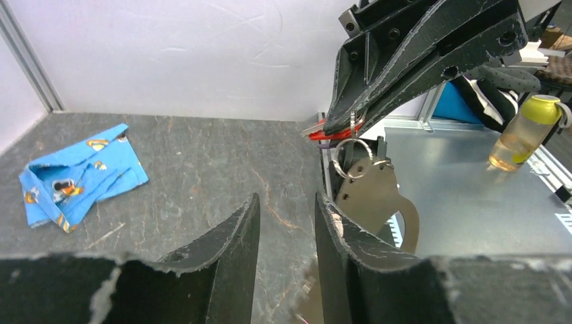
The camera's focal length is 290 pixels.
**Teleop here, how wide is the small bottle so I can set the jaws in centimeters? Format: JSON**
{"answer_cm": 7.5}

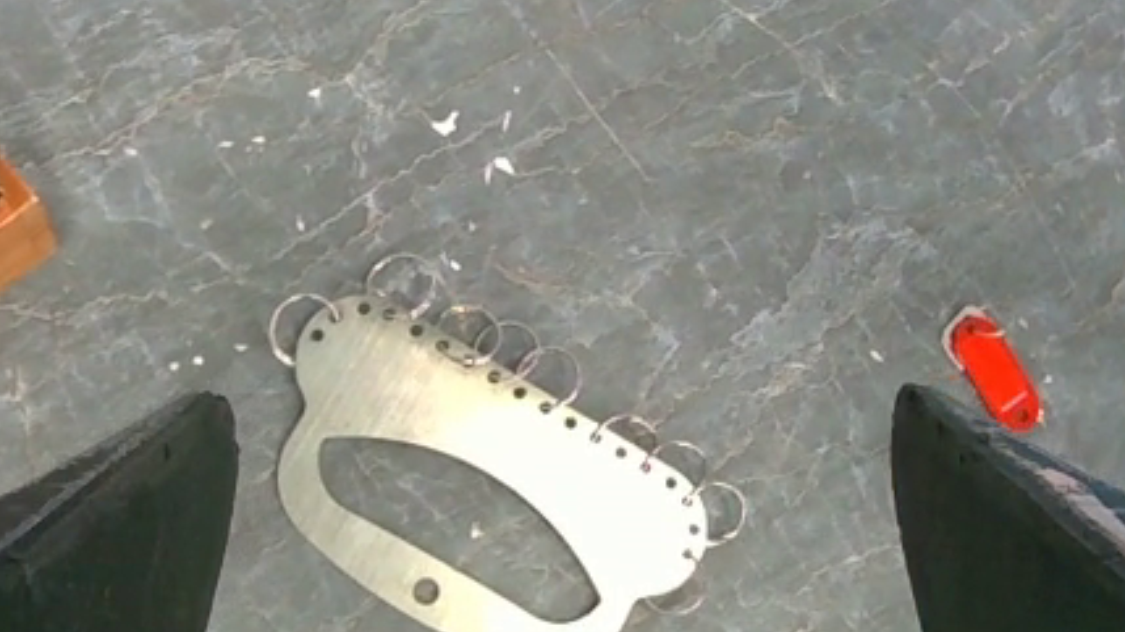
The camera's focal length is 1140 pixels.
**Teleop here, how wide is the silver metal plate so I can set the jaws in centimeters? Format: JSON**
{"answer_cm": 8.4}

